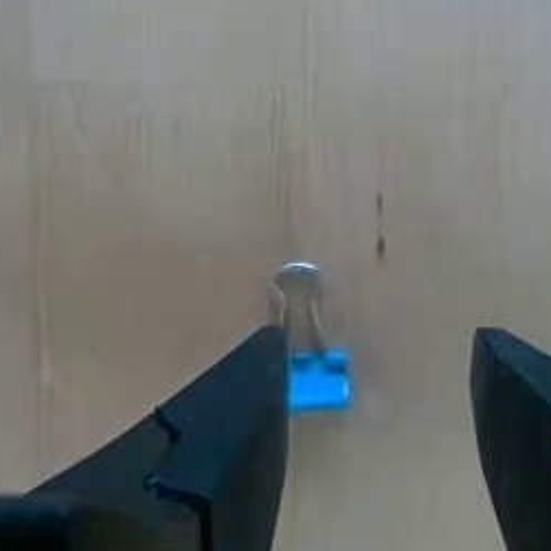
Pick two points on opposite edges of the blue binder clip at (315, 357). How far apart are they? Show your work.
Actual size ≈ 2.5 cm
Edge pixels: (304, 263), (321, 409)
Apparent size = √((321 - 304)² + (409 - 263)²) = 147 px
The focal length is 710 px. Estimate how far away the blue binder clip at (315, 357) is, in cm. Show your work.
Depth = focal length × actual size / apparent size = 710 × 2.5 / 147 = 12.1 cm
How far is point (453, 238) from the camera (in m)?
0.125
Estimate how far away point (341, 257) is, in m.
0.126
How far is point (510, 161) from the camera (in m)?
0.124
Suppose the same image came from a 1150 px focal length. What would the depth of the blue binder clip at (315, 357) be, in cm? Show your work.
Depth = focal length × actual size / apparent size = 1150 × 2.5 / 147 = 19.6 cm
